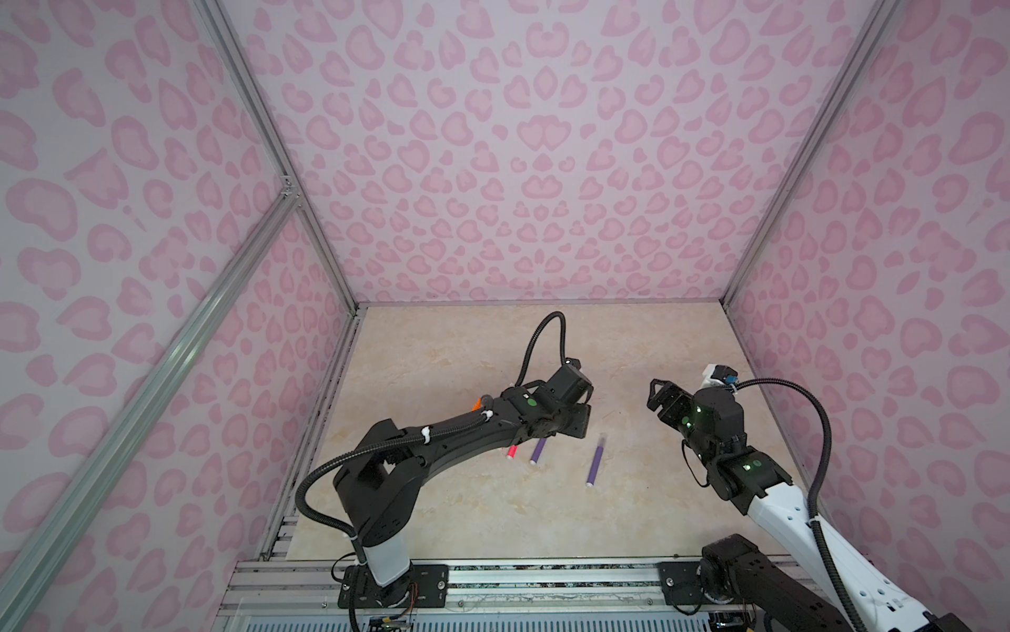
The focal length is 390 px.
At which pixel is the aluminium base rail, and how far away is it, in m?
(305, 588), 0.764 m
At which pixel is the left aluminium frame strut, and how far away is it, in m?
(288, 196), 0.915 m
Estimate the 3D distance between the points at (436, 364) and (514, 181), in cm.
52.1
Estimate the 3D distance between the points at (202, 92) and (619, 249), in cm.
96.9
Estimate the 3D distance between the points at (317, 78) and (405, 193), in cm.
27.8
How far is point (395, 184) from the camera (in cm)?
96.8
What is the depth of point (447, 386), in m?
1.043
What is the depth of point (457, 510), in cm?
84.7
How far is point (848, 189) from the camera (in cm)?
81.7
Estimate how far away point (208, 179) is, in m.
0.718
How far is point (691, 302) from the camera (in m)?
1.244
